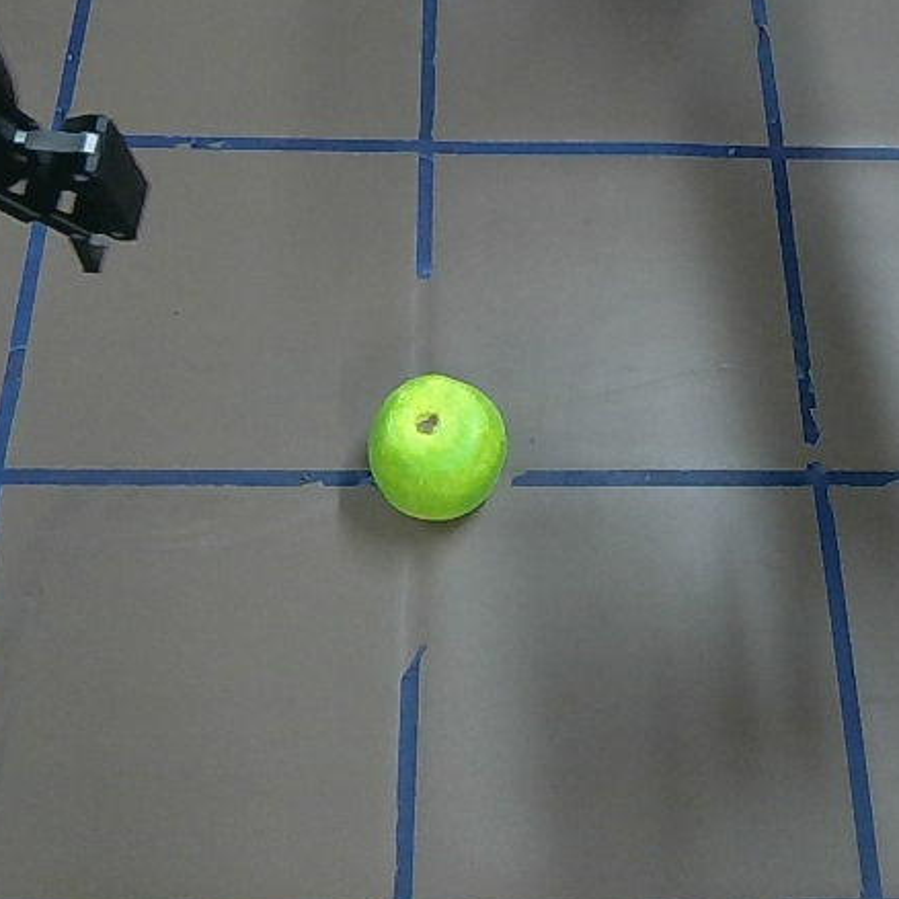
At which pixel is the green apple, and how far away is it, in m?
(438, 446), 0.791 m
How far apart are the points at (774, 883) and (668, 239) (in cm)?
39.5
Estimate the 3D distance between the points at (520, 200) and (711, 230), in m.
0.13
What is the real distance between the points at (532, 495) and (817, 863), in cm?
25.3
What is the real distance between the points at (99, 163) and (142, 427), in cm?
32.6
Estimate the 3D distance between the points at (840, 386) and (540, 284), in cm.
20.0
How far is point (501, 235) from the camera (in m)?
0.94
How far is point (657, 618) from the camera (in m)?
0.82
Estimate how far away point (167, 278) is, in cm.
91.2
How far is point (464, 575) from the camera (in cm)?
82.6
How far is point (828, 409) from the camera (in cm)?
88.8
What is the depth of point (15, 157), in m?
0.56
